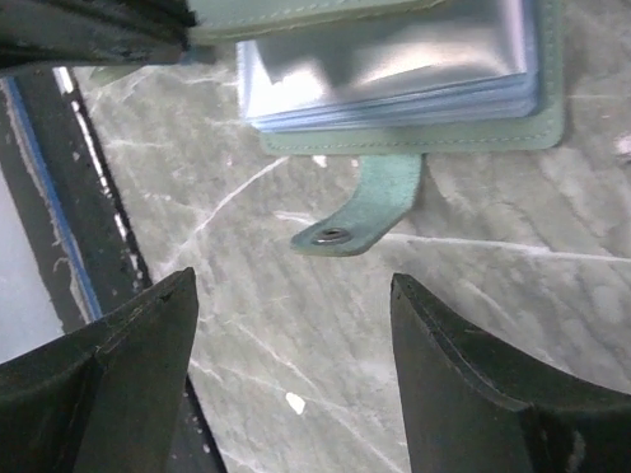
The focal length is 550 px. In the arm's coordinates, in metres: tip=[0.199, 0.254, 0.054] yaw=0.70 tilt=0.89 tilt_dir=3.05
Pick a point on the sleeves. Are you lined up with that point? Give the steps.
Sleeves: at (386, 54)
Spot straight below the gripper: (383, 244)
Error right in the picture: about 0.013 m
Error up in the picture: about 0.060 m
Picture right, in the arm's axes = (cos(yaw), sin(yaw)) = (cos(0.70), sin(0.70)) = (0.765, 0.644)
Picture up, in the arm's axes = (-sin(yaw), cos(yaw)) = (-0.644, 0.765)
Move = error right * picture right + error up * picture up = 0.013 * (0.765, 0.644) + 0.060 * (-0.644, 0.765) = (-0.029, 0.054) m
Goal = tip + move = (0.199, 0.254) + (-0.029, 0.054) = (0.170, 0.308) m
Length of the move = sqrt((-0.029)^2 + 0.054^2) = 0.061 m
Lined up (within 0.02 m)? 0.061 >= 0.02, so no
